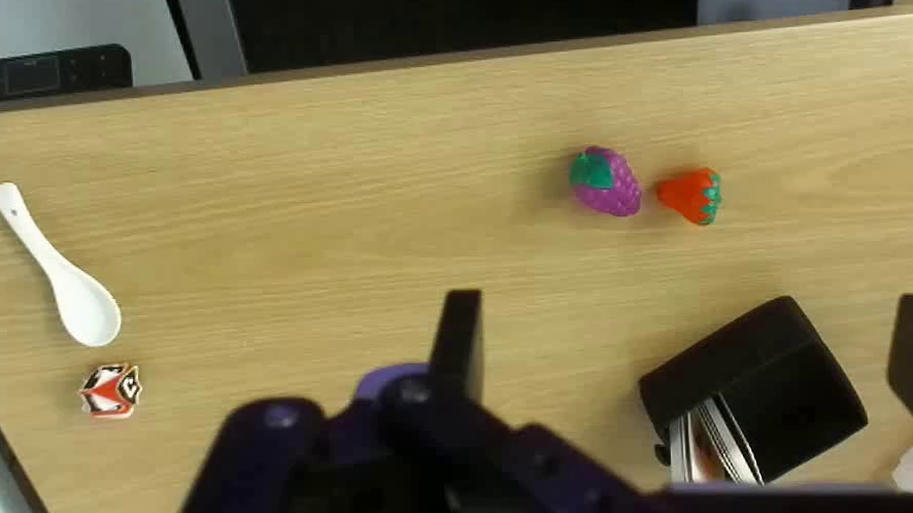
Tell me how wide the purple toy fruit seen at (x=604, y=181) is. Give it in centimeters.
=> approximately 5.9 centimeters
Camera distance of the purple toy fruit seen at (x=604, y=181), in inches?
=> approximately 22.4 inches
